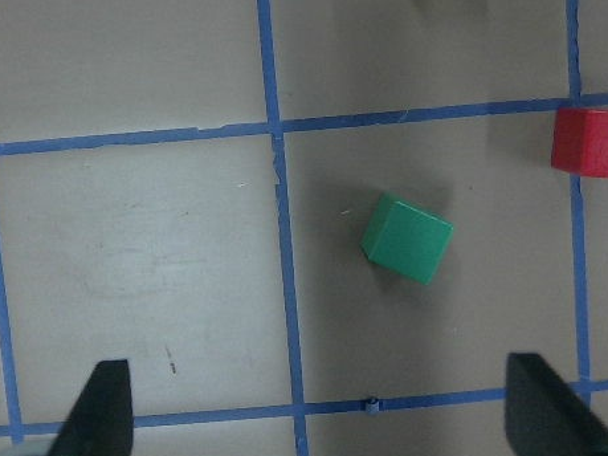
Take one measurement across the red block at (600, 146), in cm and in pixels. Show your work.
Actual size ~ 4.8 cm
Endpoints: (598, 177), (603, 111)
Size in the image = sqrt((603 - 598)**2 + (177 - 111)**2) = 66 px
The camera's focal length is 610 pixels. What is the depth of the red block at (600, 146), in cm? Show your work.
Depth = focal length * actual size / size in the image = 610 * 4.8 / 66 = 44.4 cm
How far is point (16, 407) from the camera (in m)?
0.52
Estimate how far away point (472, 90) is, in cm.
49.4
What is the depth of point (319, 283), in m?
0.51
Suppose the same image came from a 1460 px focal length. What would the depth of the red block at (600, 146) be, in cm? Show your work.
Depth = focal length * actual size / size in the image = 1460 * 4.8 / 66 = 106.2 cm
